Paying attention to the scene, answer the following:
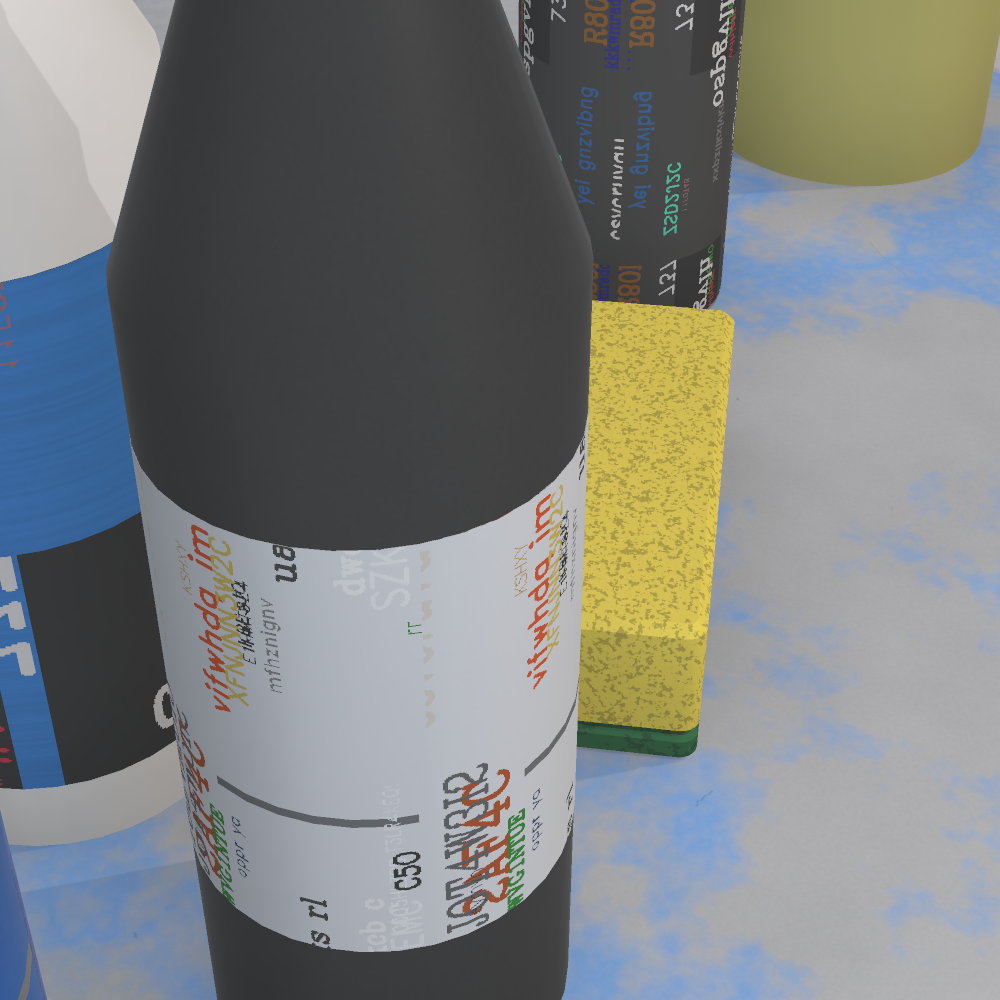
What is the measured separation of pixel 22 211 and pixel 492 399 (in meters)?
0.09

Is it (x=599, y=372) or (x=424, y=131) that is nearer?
(x=424, y=131)

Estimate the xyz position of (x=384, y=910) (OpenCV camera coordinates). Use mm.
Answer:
(-16, 58, 258)

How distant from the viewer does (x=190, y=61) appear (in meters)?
0.20

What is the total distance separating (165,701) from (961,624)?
0.538 ft

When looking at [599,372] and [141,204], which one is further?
[599,372]

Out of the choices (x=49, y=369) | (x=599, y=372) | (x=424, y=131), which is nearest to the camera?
(x=424, y=131)

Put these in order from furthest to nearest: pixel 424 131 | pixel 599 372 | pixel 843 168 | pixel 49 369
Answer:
pixel 843 168 → pixel 599 372 → pixel 49 369 → pixel 424 131

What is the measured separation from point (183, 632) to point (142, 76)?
85 mm

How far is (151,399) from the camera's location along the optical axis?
21.7 centimetres

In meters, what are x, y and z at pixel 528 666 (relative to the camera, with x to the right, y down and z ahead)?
(0.004, 0.022, 0.242)

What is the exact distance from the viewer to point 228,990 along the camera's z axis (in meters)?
0.29

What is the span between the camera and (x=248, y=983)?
11.05 inches

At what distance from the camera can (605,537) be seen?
1.143 feet

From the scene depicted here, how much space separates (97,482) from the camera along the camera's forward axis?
28.9cm

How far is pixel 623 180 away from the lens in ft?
1.41

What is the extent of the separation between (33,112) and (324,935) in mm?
123

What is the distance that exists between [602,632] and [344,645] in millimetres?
111

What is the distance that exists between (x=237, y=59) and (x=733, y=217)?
0.33 metres

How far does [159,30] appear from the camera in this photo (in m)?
2.38

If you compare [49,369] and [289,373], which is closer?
[289,373]

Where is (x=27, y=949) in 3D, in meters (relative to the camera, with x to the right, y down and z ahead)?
(-0.057, 0.054, 0.220)

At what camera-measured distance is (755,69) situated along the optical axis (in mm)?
521
